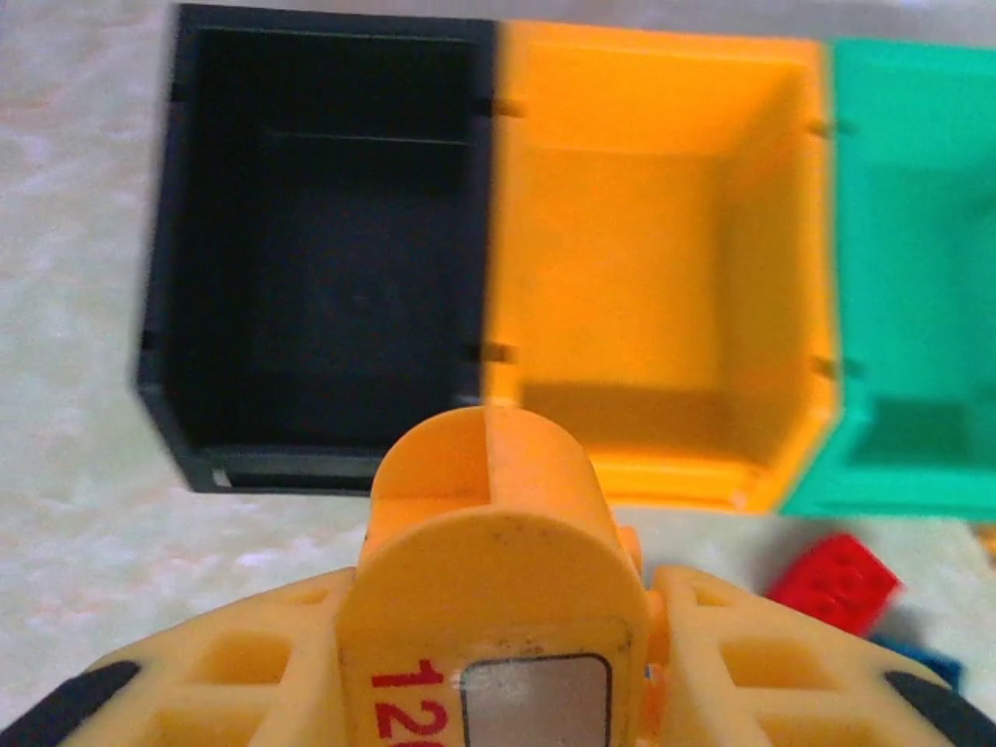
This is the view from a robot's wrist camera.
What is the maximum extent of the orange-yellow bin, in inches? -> 7.1
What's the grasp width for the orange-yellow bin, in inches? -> 4.7
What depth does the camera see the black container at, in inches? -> 11.3
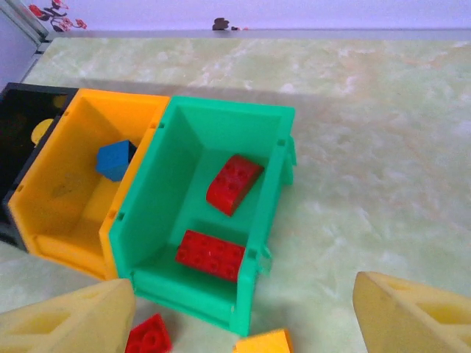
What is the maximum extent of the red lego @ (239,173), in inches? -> 2.3
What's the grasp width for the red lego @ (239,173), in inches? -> 1.4
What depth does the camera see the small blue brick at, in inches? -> 12.6
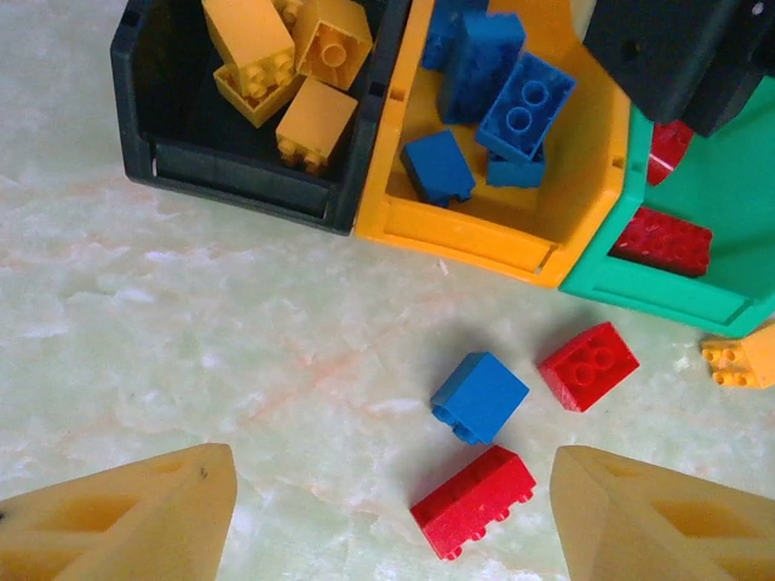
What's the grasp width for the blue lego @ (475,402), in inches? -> 1.5
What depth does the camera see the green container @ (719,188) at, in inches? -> 12.5
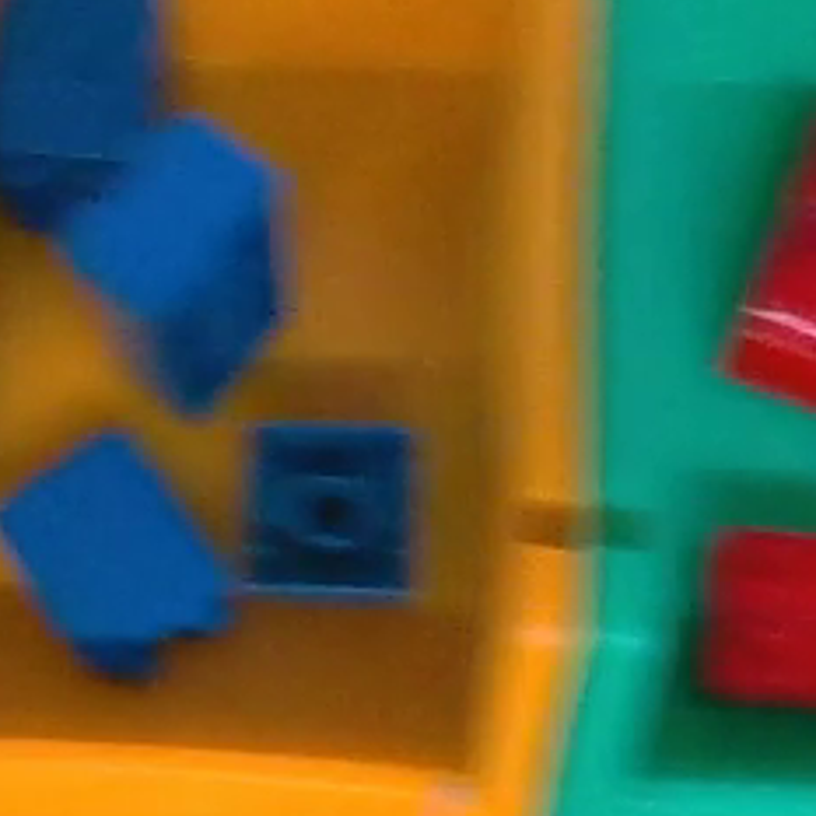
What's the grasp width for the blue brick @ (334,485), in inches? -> 1.2
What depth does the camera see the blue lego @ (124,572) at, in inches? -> 10.2
